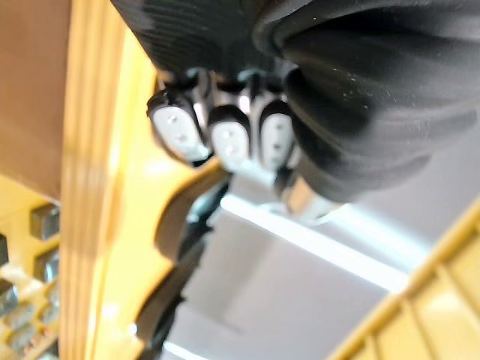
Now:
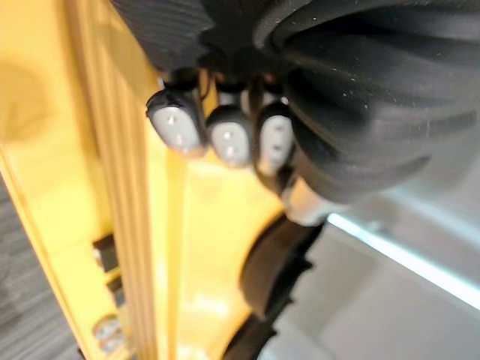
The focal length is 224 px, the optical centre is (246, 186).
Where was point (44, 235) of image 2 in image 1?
out of view
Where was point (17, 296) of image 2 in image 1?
out of view
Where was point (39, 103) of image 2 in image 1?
out of view
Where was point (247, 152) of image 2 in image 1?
on the gripper
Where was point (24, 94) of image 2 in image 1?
out of view
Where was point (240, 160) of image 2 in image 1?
moved
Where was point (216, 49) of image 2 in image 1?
on the gripper
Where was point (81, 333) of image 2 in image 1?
out of view
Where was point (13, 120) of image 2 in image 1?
out of view
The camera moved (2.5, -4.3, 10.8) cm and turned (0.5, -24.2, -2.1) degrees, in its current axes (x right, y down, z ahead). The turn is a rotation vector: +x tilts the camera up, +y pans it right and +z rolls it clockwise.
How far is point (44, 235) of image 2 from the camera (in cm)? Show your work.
Same point in image 1: out of view, so can't triangulate
Depth: about 58.4 cm
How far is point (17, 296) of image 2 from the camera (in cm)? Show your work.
Same point in image 1: out of view, so can't triangulate
Depth: about 79.2 cm
